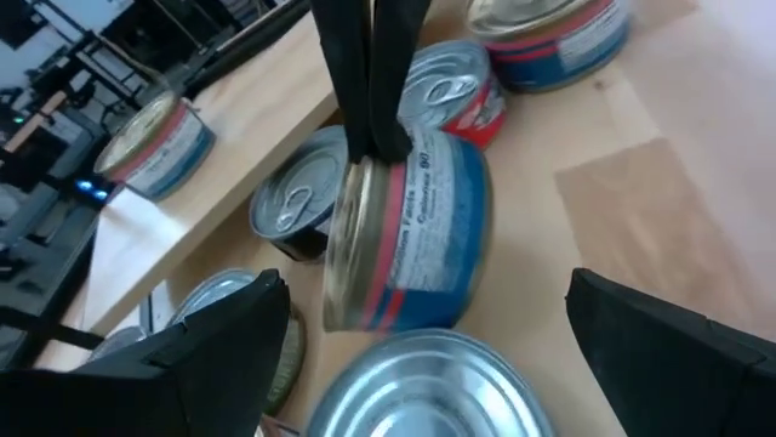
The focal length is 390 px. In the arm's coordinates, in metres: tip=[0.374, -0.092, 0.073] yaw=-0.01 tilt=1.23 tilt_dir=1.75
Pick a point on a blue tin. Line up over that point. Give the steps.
Blue tin: pixel (406, 244)
Going straight down, the gripper lands at: (464, 338)
Error right in the picture ~ -0.003 m
Error up in the picture ~ 0.015 m
Picture right, in the arm's axes = (cos(yaw), sin(yaw)) = (cos(-0.01), sin(-0.01)) = (1.000, -0.010)
Picture up, in the arm's axes = (-sin(yaw), cos(yaw)) = (0.010, 1.000)
Move = error right * picture right + error up * picture up = -0.003 * (1.000, -0.010) + 0.015 * (0.010, 1.000) = (-0.003, 0.015) m
Target = tip + move = (0.374, -0.092) + (-0.003, 0.015) = (0.371, -0.077) m
Length of the move = sqrt((-0.003)**2 + 0.015**2) = 0.015 m
Lined up already (within 0.02 m)? 0.015 < 0.02, so yes
